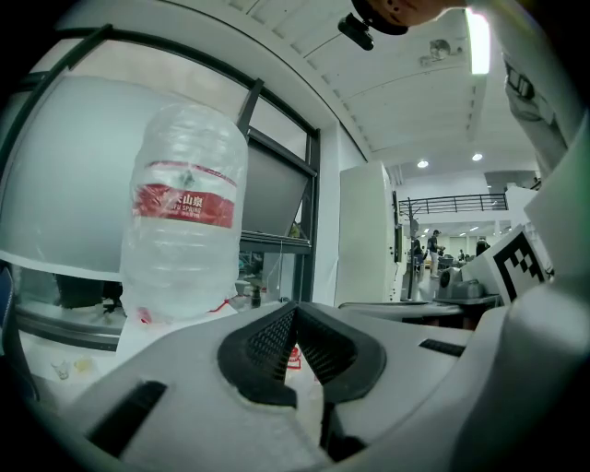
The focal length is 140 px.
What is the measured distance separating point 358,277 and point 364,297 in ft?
0.56

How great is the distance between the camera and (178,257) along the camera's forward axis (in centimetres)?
18.3

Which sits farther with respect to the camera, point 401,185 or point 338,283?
point 401,185

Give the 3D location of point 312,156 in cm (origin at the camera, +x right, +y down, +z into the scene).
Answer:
(21.6, -94.5, 155.5)

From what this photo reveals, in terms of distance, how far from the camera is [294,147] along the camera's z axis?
1387 millimetres

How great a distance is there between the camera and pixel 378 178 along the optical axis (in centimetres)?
101.2

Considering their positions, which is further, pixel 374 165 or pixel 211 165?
pixel 374 165

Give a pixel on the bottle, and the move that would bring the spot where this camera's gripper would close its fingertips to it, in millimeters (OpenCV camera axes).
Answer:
(183, 241), offset (-185, -42, 79)

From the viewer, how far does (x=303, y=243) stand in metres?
1.30

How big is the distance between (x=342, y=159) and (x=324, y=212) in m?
0.65

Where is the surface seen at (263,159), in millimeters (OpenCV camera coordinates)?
(-260, -628, 1068)

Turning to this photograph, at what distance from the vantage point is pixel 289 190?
4.321 feet

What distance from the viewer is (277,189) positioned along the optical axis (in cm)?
120.9

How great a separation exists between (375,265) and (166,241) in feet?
3.81

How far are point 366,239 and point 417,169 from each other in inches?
240.39

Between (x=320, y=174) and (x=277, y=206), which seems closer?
(x=277, y=206)

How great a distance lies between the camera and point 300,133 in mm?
1455

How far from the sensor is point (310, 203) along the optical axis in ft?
4.71
